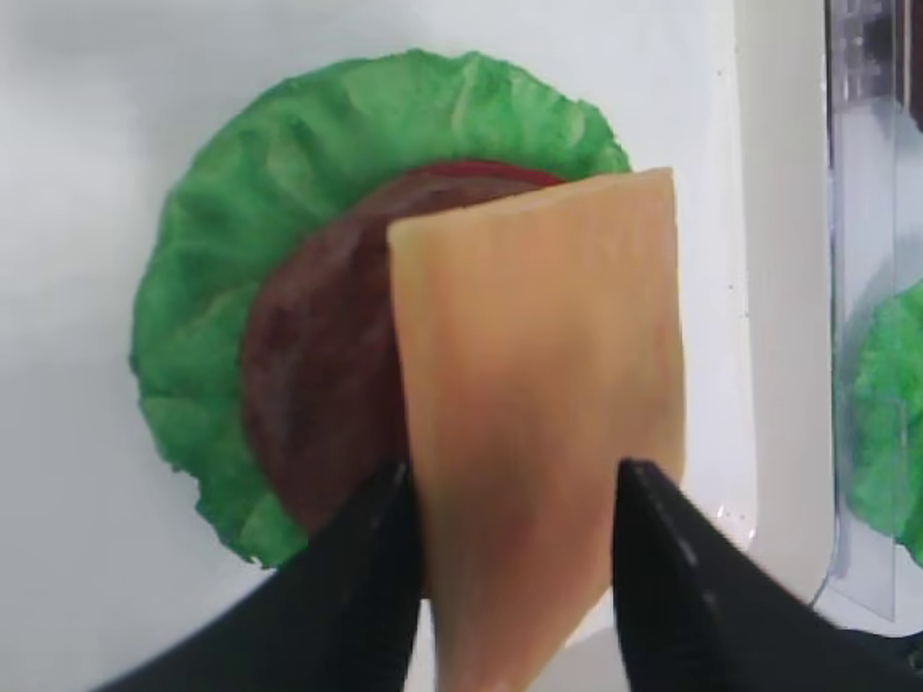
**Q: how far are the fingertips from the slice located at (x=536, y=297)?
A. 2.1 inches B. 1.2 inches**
B

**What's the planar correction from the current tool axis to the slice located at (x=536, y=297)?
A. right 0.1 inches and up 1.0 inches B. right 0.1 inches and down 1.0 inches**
A

